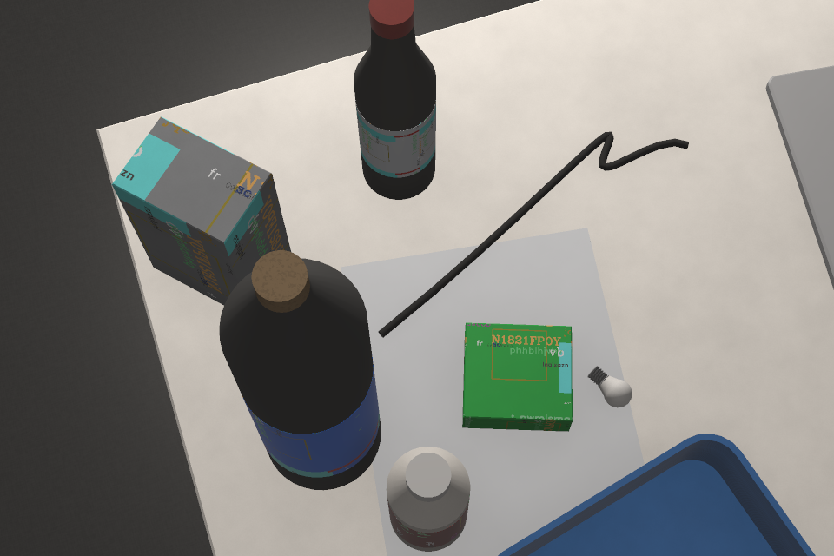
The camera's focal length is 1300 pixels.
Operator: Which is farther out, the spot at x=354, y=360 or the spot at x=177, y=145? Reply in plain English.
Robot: Of the pair the spot at x=354, y=360 and the spot at x=177, y=145, the one farther out is the spot at x=177, y=145.
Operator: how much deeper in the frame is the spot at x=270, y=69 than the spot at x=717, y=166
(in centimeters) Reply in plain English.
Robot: The front-to-back separation from the spot at x=717, y=166 back to the spot at x=270, y=69 is 110.7cm.
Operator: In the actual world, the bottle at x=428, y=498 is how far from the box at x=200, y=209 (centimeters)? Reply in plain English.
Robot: In the real scene, the bottle at x=428, y=498 and the box at x=200, y=209 are separated by 25.0cm, point to point.
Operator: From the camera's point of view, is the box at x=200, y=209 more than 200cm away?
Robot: No.
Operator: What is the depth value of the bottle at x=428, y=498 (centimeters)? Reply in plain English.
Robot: The photo places the bottle at x=428, y=498 at a depth of 84.8cm.
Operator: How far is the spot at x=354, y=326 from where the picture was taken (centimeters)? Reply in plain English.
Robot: The distance from the camera to the spot at x=354, y=326 is 75.4cm.
